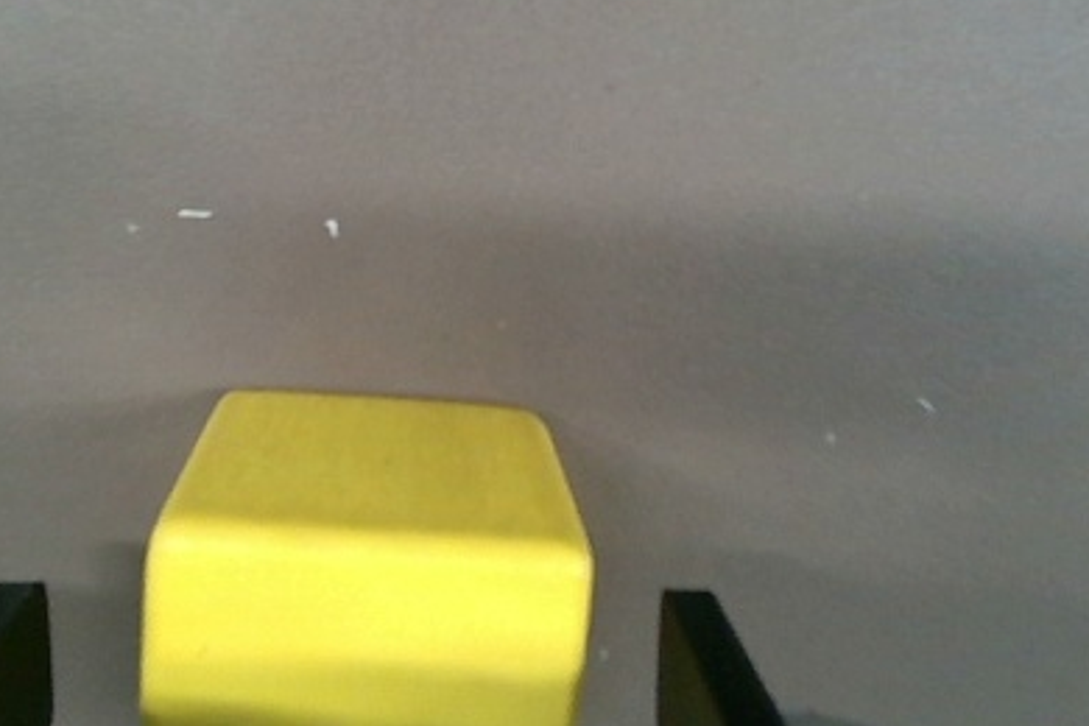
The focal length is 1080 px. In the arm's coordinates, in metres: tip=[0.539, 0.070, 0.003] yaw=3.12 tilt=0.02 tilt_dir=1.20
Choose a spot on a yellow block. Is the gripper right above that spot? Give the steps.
Yellow block: pixel (369, 565)
Where the gripper would land: (365, 621)
Gap right in the image ~ 0.003 m
Gap up in the image ~ 0.027 m
Image right, in the arm's axes = (cos(yaw), sin(yaw)) = (cos(3.12), sin(3.12)) = (-1.000, 0.022)
Image up, in the arm's axes = (-sin(yaw), cos(yaw)) = (-0.022, -1.000)
Move = gap right * image right + gap up * image up = 0.003 * (-1.000, 0.022) + 0.027 * (-0.022, -1.000) = (-0.004, -0.027) m
New position = tip + move = (0.539, 0.070) + (-0.004, -0.027) = (0.535, 0.043) m
Length of the move = sqrt((-0.004)**2 + (-0.027)**2) = 0.027 m
Lined up (within 0.02 m)? 0.027 >= 0.02, so no
